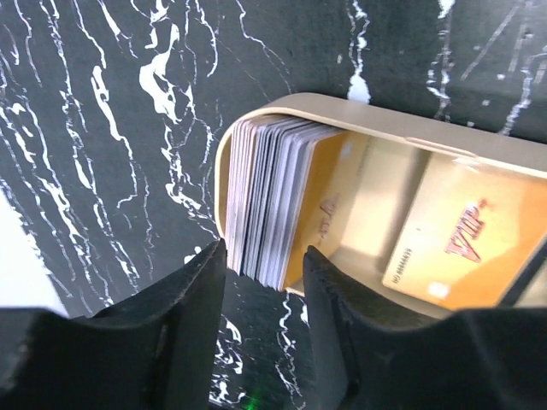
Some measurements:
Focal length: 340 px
The horizontal offset in the image from the tool tip to the tan tray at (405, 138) is 5.4cm right.
Counting only the direction the gripper points, the tan tray is ahead of the jaw tips by 2.0cm.
